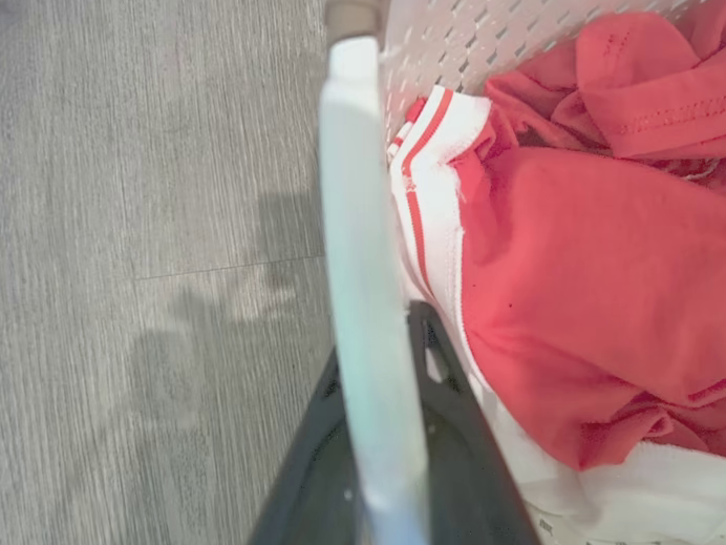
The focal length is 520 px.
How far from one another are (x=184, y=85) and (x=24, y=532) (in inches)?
10.12

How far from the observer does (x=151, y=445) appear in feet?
0.950

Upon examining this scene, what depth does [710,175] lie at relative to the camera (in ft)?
0.553

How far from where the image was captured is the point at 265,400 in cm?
29.4

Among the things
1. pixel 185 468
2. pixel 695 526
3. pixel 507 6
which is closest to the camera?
pixel 507 6

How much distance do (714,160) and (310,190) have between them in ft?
0.665

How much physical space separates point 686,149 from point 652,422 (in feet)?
0.313

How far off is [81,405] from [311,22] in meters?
0.251

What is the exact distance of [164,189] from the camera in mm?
296

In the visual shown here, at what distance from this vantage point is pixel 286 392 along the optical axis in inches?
11.61

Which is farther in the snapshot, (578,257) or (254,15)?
(254,15)

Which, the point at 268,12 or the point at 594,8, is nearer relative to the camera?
the point at 594,8

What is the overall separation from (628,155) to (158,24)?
269 mm

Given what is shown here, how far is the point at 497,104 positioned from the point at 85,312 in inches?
9.53

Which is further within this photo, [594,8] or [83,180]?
[83,180]

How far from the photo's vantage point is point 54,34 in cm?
29.8

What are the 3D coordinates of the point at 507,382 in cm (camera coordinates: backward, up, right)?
(-17.4, -3.8, 4.9)

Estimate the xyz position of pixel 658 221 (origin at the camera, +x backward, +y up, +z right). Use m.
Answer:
(-0.162, 0.017, 0.098)

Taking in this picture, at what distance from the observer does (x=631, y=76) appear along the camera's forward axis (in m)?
0.164

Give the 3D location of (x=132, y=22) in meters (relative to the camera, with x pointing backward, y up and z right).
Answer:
(-0.300, 0.144, -0.133)

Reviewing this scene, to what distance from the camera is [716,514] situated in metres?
0.173

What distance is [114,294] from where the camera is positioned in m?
0.292

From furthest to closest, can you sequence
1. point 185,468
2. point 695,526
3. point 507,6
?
point 185,468, point 695,526, point 507,6
